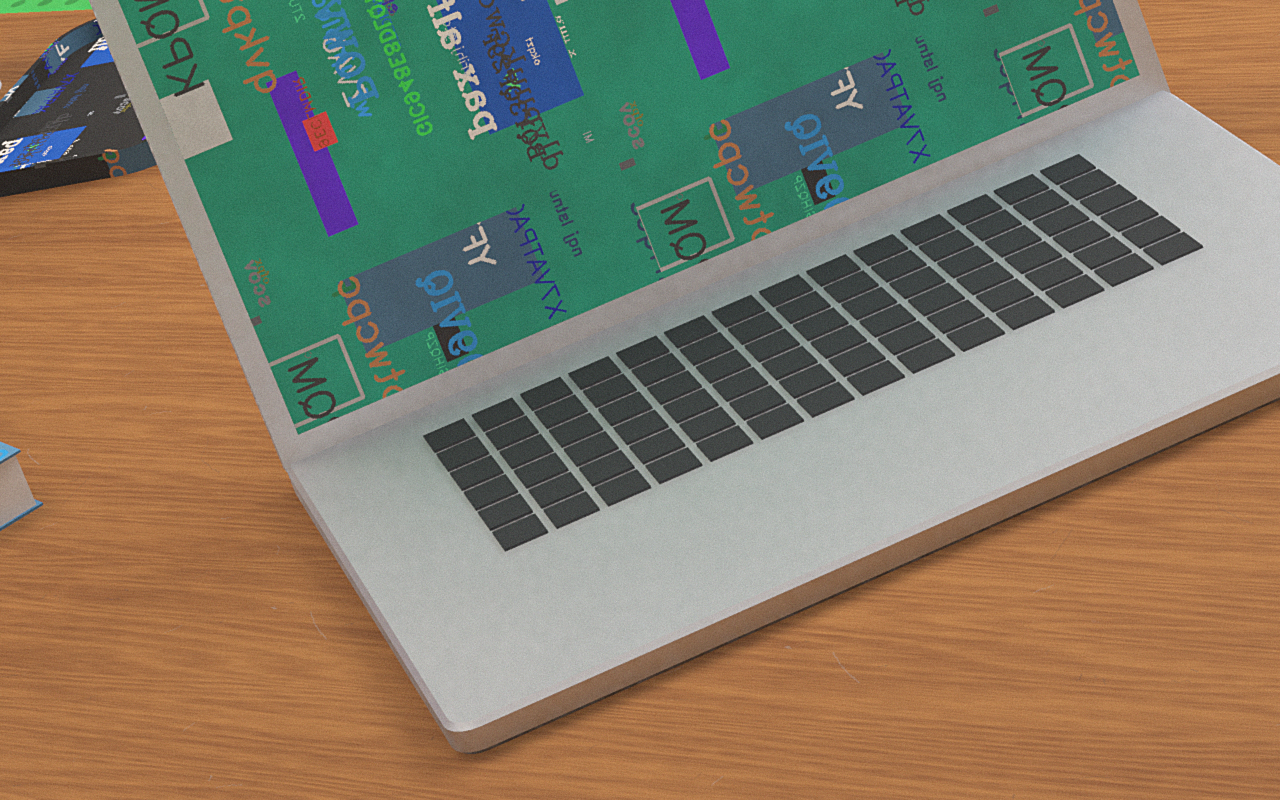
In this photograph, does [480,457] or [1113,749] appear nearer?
[1113,749]

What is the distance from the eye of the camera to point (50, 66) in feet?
6.667

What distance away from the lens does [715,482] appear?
1.413m

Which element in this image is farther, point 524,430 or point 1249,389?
point 524,430

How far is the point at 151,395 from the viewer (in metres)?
1.657

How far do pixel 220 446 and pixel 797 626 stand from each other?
337 millimetres

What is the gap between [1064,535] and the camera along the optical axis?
1.333 metres

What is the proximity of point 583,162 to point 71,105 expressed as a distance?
0.509m

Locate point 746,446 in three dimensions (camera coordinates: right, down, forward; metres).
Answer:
(0.036, 0.016, 1.429)

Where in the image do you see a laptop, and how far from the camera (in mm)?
(692, 297), 1551 mm

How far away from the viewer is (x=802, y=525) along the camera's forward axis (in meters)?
1.367

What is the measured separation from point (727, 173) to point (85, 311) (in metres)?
0.336

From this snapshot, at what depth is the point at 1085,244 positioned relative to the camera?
148.5 centimetres

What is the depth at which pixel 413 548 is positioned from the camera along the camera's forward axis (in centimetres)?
144.0

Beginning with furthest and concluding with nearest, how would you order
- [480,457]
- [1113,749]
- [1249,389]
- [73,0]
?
[73,0] → [480,457] → [1249,389] → [1113,749]

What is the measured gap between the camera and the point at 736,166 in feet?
5.092

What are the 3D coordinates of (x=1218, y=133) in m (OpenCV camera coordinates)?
(0.210, -0.097, 1.534)

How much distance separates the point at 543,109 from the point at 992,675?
0.352 metres
